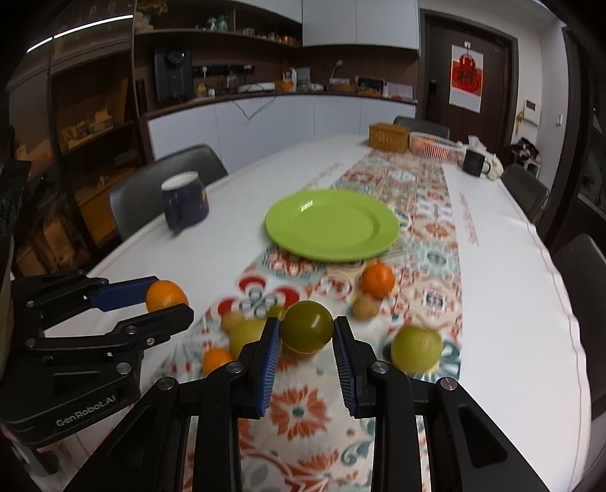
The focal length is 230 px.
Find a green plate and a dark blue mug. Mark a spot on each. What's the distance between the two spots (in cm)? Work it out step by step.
Green plate: pixel (314, 224), depth ≈ 38.9 cm
Dark blue mug: pixel (184, 192), depth ≈ 36.1 cm
Gap in the image plane ≈ 23.8 cm
Depth gap = 38.9 − 36.1 = 2.8 cm
Straight-line distance = √(gap in the image plane² + depth gap²) = √(23.8² + 2.8²) = 24.0 cm
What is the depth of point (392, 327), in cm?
23.8
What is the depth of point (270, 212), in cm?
39.1
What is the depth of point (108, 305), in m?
0.083
